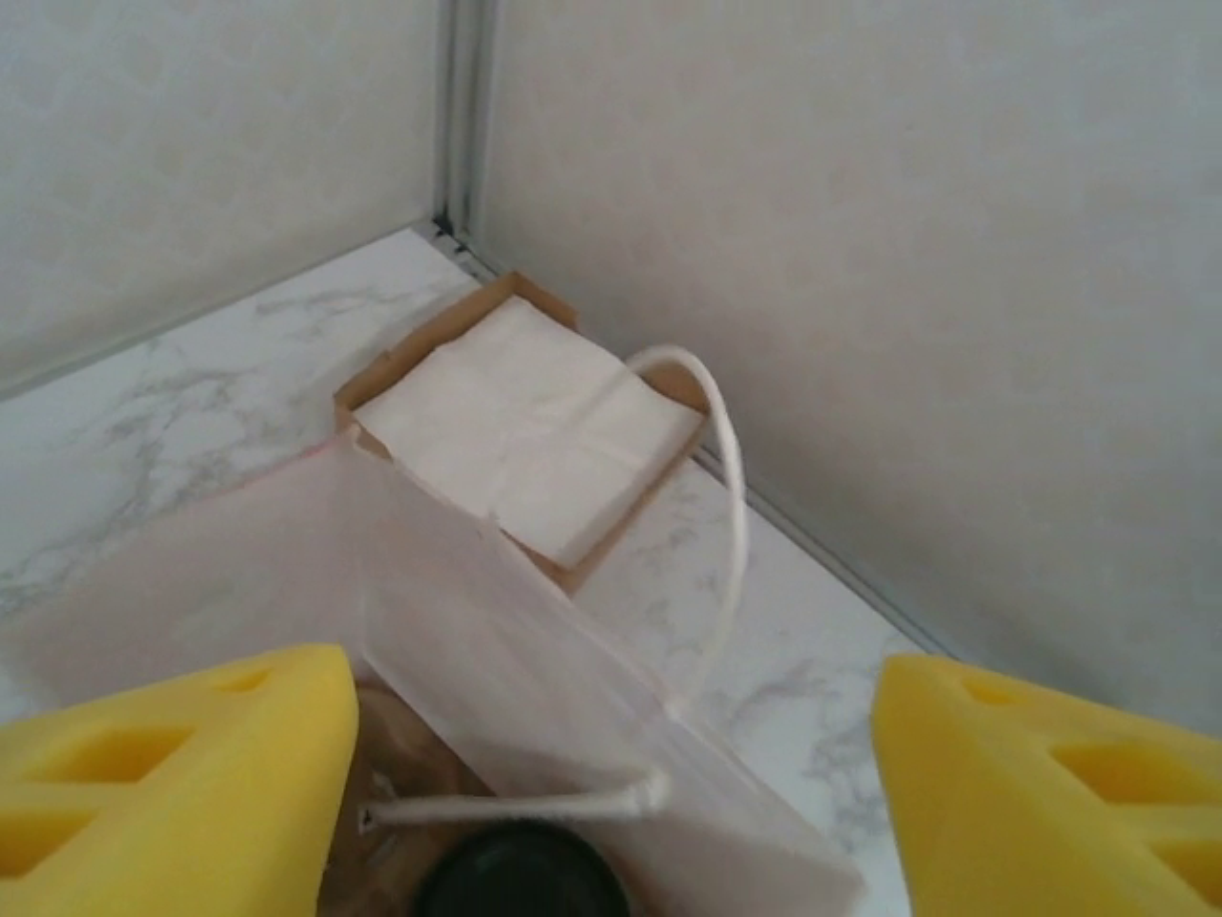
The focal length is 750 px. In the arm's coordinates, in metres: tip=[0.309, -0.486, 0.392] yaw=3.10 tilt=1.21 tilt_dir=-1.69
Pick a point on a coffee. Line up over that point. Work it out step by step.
Coffee: at (512, 872)
Spot straight below the gripper: below the picture
Gap right in the picture ~ 0.013 m
Gap up in the picture ~ 0.019 m
Picture right, in the arm's axes = (cos(yaw), sin(yaw)) = (cos(3.10), sin(3.10)) = (-0.999, 0.042)
Picture up, in the arm's axes = (-sin(yaw), cos(yaw)) = (-0.042, -0.999)
Move = gap right * picture right + gap up * picture up = 0.013 * (-0.999, 0.042) + 0.019 * (-0.042, -0.999) = (-0.014, -0.018) m
Goal = tip + move = (0.309, -0.486) + (-0.014, -0.018) = (0.295, -0.504) m
Distance to move = sqrt((-0.014)**2 + (-0.018)**2) = 0.023 m
Lined up already (within 0.02 m)? 0.023 >= 0.02, so no
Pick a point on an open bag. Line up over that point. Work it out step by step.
Open bag: at (516, 612)
Spot straight below the gripper: below the picture
Gap right in the picture ~ -0.003 m
Gap up in the picture ~ 0.081 m
Picture right, in the arm's axes = (cos(yaw), sin(yaw)) = (cos(3.10), sin(3.10)) = (-0.999, 0.042)
Picture up, in the arm's axes = (-sin(yaw), cos(yaw)) = (-0.042, -0.999)
Move = gap right * picture right + gap up * picture up = -0.003 * (-0.999, 0.042) + 0.081 * (-0.042, -0.999) = (0.000, -0.081) m
Goal = tip + move = (0.309, -0.486) + (0.000, -0.081) = (0.309, -0.567) m
Distance to move = sqrt(0.000**2 + (-0.081)**2) = 0.081 m
Lined up already (within 0.02 m)? 0.081 >= 0.02, so no
